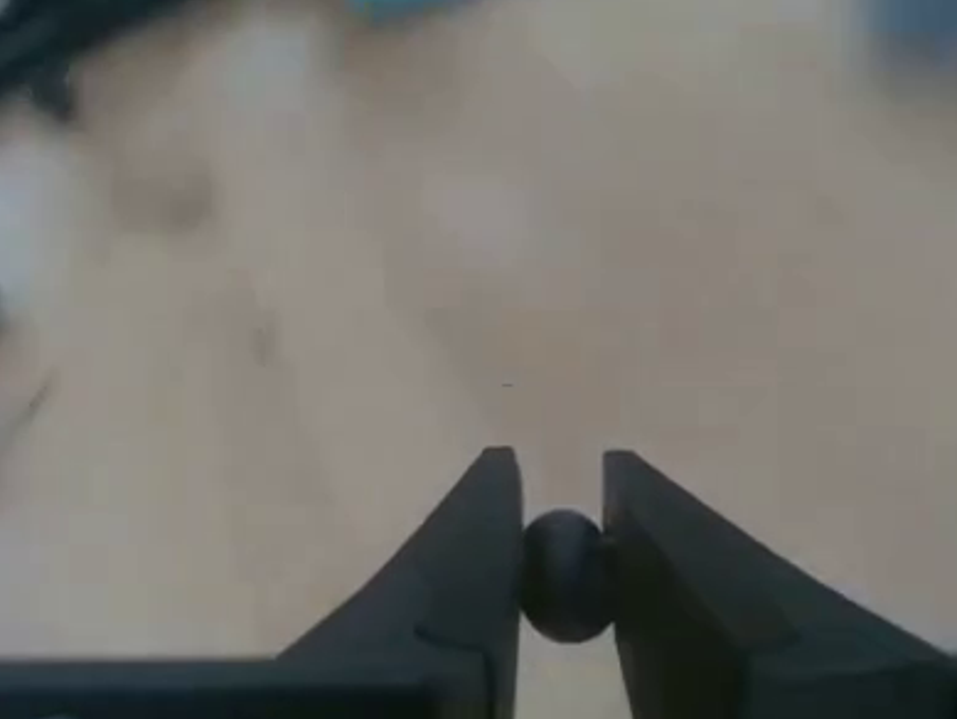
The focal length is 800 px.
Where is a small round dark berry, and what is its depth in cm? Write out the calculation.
Location: (562, 579)
Endpoints: (567, 510), (567, 643)
Span in pixels = 643 - 510 = 133 px
Physical span ≈ 1.6 cm
Depth = focal length · physical span / span in pixels = 800 · 1.6 / 133 = 9.6 cm
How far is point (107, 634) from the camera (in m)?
0.201
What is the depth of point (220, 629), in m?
0.193
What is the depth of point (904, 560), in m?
0.158
